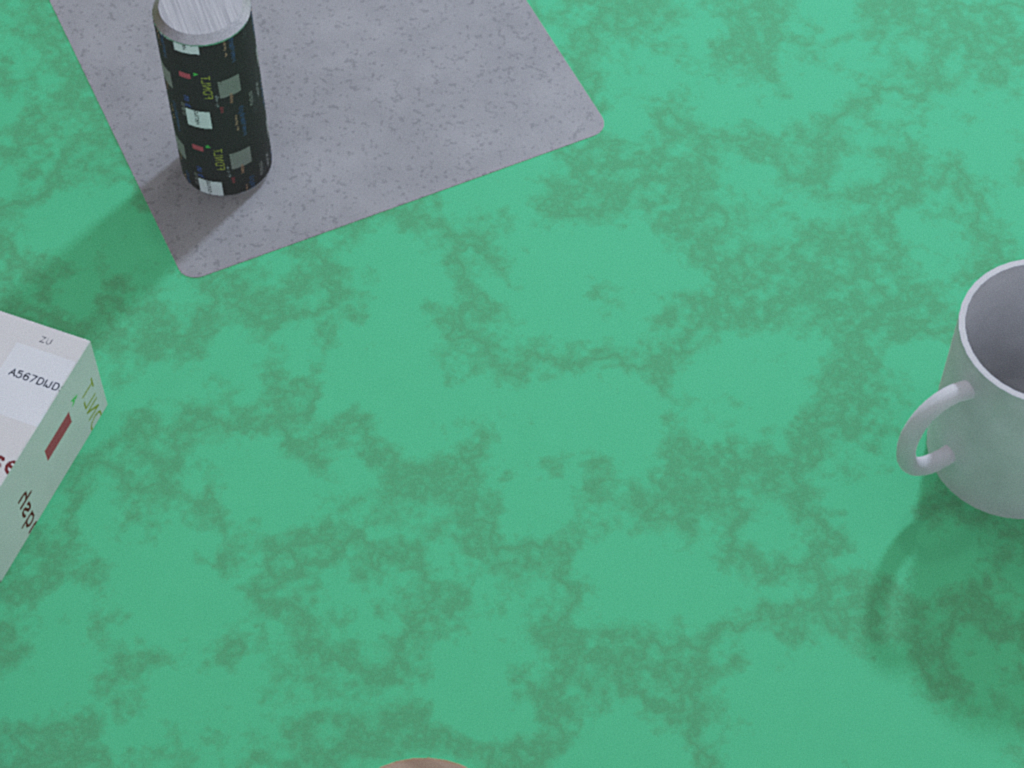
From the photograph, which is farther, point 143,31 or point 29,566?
point 143,31

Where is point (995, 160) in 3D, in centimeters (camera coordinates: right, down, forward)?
(28.4, -13.1, 129.8)

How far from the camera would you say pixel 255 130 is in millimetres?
1248

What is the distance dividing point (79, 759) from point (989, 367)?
520 mm

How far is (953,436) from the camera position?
113.8cm

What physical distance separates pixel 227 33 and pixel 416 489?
263 mm

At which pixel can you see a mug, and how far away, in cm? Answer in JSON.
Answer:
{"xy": [977, 402], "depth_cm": 110.0}

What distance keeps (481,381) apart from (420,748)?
22.1cm

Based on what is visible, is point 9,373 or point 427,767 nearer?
point 427,767

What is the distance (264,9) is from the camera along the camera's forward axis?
136.8 centimetres

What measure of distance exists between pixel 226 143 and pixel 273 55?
4.91 inches

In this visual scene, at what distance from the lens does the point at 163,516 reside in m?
1.161

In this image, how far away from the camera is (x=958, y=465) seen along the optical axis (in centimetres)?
114.8

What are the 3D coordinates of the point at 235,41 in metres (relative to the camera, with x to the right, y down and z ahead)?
(-0.148, -0.183, 1.183)

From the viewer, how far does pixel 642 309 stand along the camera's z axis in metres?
1.237

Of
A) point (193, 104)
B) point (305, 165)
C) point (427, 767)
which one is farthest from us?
point (305, 165)

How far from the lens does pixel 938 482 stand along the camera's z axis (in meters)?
1.172

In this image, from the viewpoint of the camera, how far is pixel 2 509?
111.2cm
